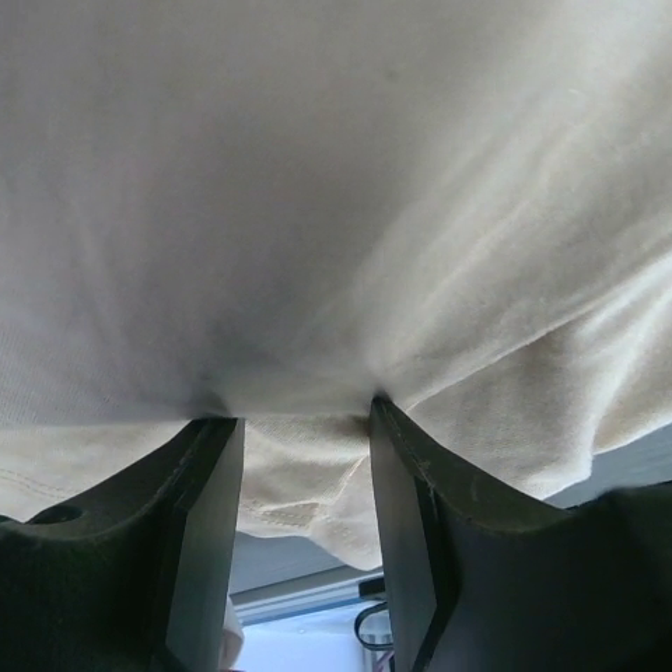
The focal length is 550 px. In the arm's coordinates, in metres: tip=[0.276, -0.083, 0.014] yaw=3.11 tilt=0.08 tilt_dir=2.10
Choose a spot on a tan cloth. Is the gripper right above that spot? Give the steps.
Tan cloth: pixel (153, 213)
Going straight down, the gripper lands at: (305, 406)
Gap right in the image: about -0.024 m
Gap up in the image: about 0.069 m
Image right, in the arm's axes = (cos(yaw), sin(yaw)) = (cos(3.11), sin(3.11)) = (-1.000, 0.032)
Image up, in the arm's axes = (-sin(yaw), cos(yaw)) = (-0.032, -1.000)
Move = gap right * image right + gap up * image up = -0.024 * (-1.000, 0.032) + 0.069 * (-0.032, -1.000) = (0.022, -0.070) m
Target = tip + move = (0.276, -0.083) + (0.022, -0.070) = (0.298, -0.153) m
Distance to move = sqrt(0.022^2 + (-0.070)^2) = 0.073 m
Lined up (within 0.02 m)? 0.073 >= 0.02, so no
